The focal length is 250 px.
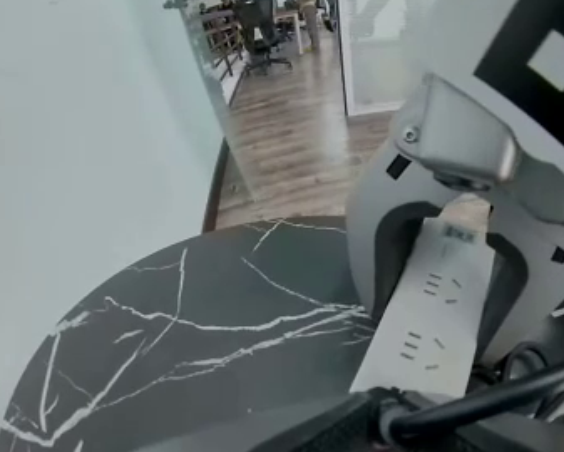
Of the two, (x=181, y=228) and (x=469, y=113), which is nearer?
(x=469, y=113)

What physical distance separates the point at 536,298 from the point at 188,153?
1483 millimetres

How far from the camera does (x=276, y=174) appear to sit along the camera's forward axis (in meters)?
1.729

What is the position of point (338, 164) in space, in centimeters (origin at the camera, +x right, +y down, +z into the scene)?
(34.8, -40.3, 163.2)

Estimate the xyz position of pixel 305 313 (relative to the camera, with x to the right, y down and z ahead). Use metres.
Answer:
(0.015, 0.064, 0.180)

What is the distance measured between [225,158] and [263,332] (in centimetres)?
196.7

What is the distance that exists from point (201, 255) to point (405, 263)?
192mm

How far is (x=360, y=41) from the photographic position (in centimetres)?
171.0

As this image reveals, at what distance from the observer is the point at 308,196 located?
148.9cm

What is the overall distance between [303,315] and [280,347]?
0.028 m

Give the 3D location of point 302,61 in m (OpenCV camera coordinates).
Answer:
(0.145, -2.490, 3.701)

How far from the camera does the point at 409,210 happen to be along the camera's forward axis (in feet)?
0.370

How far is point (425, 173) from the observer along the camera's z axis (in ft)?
0.334

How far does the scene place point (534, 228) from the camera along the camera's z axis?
7.2 cm

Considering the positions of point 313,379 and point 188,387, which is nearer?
point 313,379

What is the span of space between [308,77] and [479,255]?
3.473m

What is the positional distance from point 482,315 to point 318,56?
4355mm

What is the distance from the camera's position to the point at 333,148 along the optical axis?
1.785 m

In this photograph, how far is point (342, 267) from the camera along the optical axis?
19.8 cm

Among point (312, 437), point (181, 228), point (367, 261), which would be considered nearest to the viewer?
point (312, 437)

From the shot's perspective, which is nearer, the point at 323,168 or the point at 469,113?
the point at 469,113

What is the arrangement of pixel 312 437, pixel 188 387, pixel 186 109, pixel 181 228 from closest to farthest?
pixel 312 437 → pixel 188 387 → pixel 181 228 → pixel 186 109

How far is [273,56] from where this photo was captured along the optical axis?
3567mm
